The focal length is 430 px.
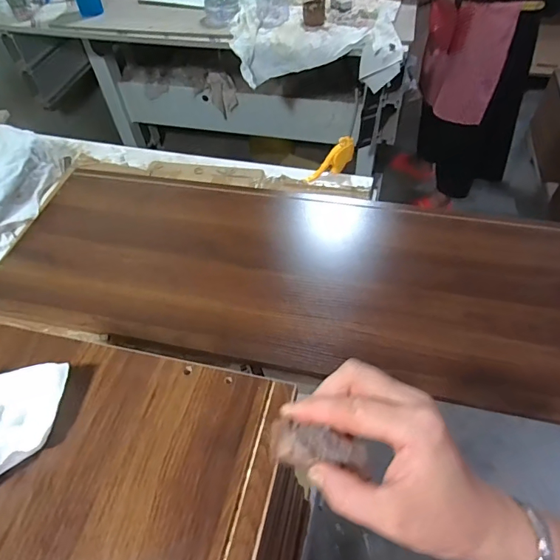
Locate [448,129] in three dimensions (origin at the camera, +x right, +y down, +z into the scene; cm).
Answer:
(64.5, -57.4, 164.9)

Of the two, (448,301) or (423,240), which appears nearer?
(448,301)

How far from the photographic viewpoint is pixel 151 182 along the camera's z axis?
32.86 inches

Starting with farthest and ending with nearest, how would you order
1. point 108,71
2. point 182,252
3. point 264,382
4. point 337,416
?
point 108,71 > point 182,252 > point 264,382 > point 337,416

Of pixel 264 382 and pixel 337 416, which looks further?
pixel 264 382

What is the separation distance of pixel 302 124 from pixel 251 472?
5.401ft

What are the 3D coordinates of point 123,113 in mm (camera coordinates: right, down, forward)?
(-721, -766, 1984)

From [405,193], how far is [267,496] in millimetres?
1935

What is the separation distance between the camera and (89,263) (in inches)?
28.36

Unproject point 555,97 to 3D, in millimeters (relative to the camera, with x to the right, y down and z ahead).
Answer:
(1188, -787, 1859)

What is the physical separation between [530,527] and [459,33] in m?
1.49

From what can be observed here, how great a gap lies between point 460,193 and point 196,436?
1697 millimetres

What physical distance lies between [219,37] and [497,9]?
0.80 metres

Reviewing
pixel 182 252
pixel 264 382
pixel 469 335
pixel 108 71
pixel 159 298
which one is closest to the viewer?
pixel 264 382

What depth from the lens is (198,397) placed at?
300mm

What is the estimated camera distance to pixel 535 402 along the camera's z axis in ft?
1.80

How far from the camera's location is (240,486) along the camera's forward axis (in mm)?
265

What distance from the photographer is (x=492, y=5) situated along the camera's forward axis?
1.23 metres

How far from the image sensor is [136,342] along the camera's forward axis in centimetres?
65.0

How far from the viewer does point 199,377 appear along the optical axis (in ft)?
1.01

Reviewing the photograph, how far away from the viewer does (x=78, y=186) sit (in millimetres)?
850

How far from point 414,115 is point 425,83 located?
0.57 meters
